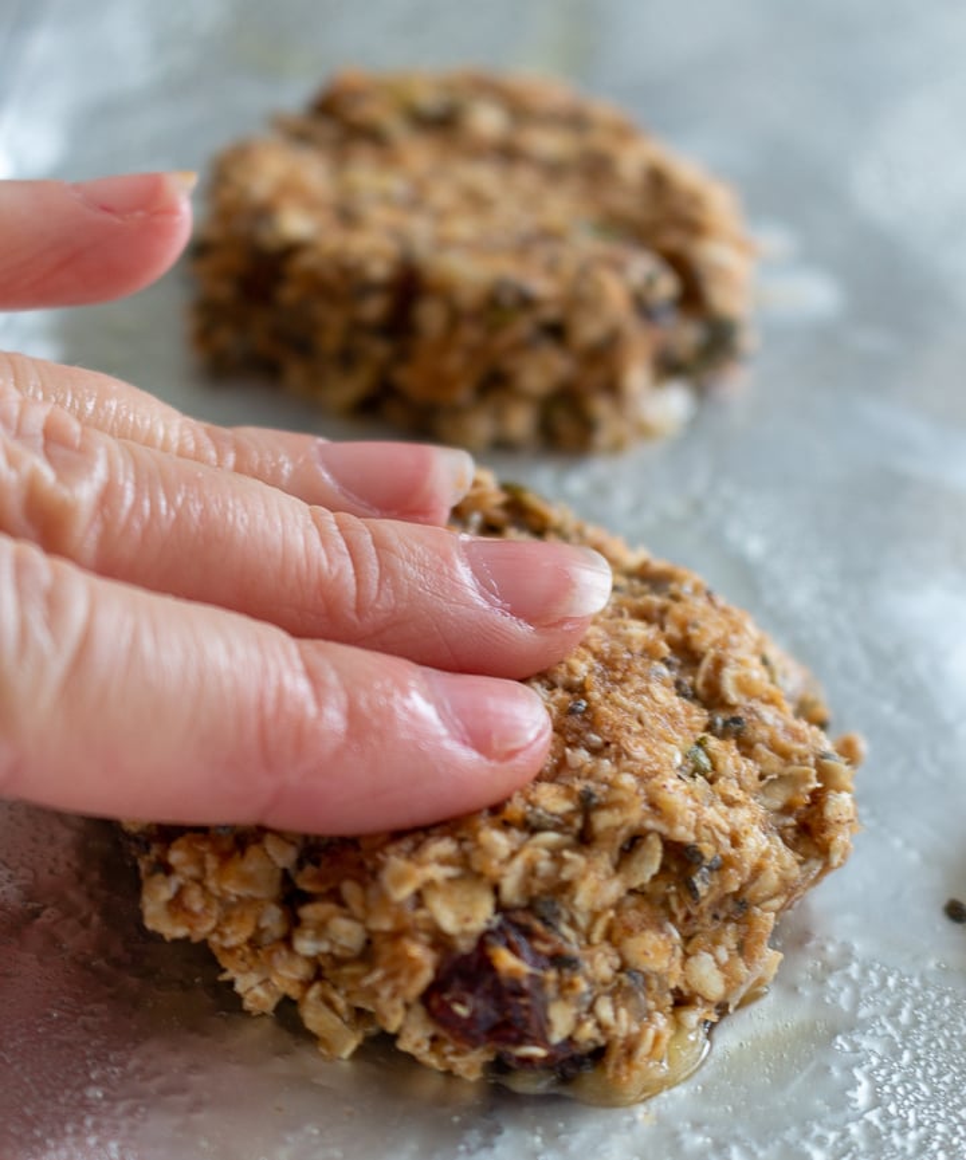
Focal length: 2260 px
### how far is the unbaked cookie dough patty located at (560, 860) from the blurred background cookie located at (472, 262) in real life
Tell me briefly.
I'd say 0.139 m.

### Would you say the unbaked cookie dough patty located at (560, 860) or the blurred background cookie is farther from the camera? Tell me briefly.
Probably the blurred background cookie.

### i need the depth for the dried cranberry
Tell me briefly.
0.239 m.

